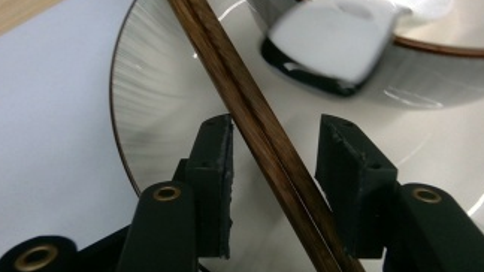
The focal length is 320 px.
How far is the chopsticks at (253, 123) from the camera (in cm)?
8.9
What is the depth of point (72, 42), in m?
0.16
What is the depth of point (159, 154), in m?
0.12
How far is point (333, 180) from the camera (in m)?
0.09
